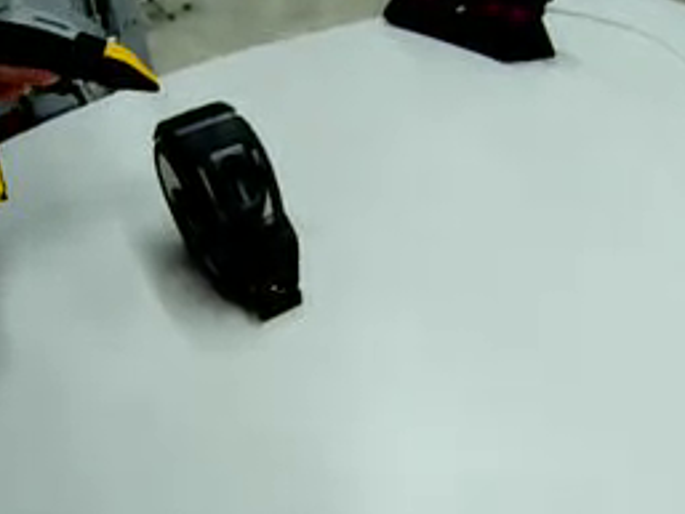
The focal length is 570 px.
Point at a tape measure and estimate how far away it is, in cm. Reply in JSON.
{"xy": [227, 211], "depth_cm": 25.4}
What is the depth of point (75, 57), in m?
0.31
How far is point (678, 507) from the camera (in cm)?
17.5
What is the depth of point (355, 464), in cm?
21.3
